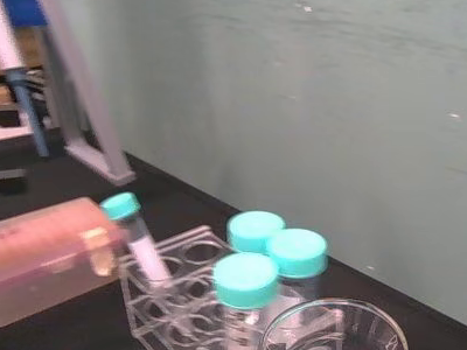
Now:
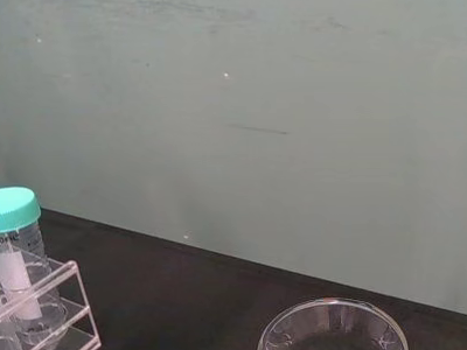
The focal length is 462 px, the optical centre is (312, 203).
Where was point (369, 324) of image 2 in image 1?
moved
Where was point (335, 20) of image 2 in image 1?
out of view
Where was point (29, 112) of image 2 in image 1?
[254, 126]
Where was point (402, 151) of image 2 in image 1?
out of view
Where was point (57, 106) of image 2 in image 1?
[279, 124]
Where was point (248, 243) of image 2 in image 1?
[437, 290]
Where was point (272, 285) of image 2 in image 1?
out of view
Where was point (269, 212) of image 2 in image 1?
out of view
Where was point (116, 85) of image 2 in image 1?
[338, 112]
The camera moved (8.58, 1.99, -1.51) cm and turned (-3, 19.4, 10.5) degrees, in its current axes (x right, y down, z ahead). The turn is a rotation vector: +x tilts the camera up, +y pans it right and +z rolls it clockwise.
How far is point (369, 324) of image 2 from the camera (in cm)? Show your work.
Match in image 1: it moved, so can't triangulate
Estimated depth: about 15.1 cm
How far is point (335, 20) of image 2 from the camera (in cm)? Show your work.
Match in image 1: out of view, so can't triangulate
Estimated depth: about 65.3 cm
